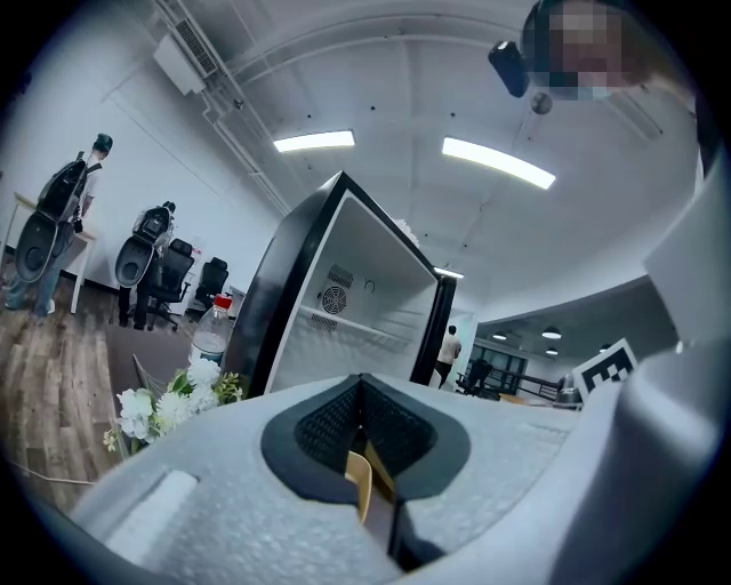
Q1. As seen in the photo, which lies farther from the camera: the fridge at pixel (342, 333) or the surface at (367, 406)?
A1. The fridge at pixel (342, 333).

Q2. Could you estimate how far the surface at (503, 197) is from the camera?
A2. 2.32 m.

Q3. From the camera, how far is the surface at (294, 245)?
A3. 0.25 m.

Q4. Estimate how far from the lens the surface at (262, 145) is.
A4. 2.40 m.

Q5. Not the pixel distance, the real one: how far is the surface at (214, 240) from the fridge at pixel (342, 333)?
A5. 3.41 m.

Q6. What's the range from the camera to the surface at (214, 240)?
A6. 2.50 m.

